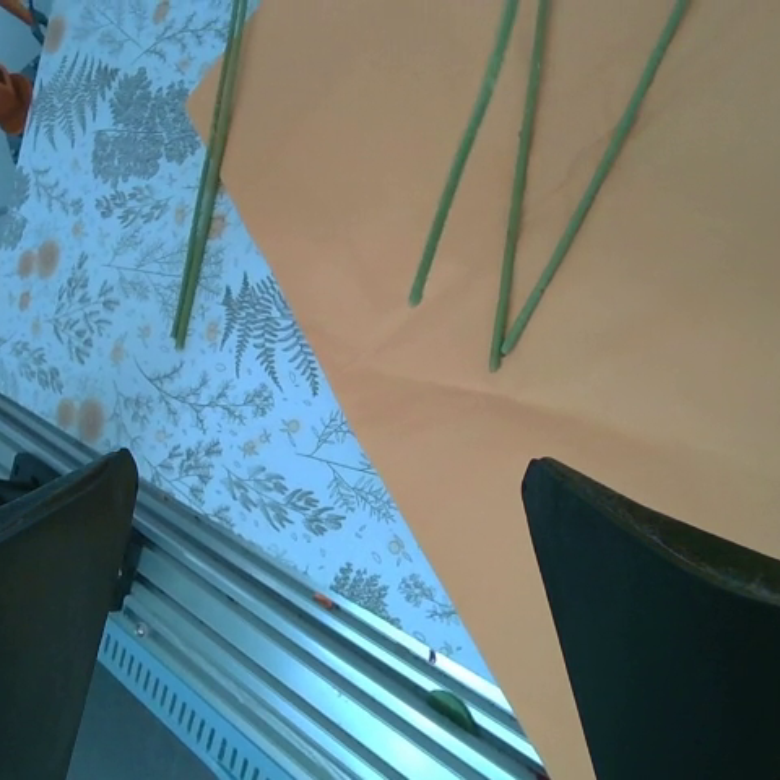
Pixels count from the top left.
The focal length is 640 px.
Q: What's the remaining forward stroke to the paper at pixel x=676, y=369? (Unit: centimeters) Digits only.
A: 11.9
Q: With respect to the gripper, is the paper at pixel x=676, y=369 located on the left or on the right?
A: right
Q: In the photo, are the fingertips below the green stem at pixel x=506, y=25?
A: yes
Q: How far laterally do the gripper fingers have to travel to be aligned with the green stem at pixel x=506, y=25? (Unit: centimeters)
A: right: 9.8
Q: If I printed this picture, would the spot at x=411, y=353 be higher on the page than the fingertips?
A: yes
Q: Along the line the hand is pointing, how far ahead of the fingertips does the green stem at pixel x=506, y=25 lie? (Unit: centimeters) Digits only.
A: 31.2
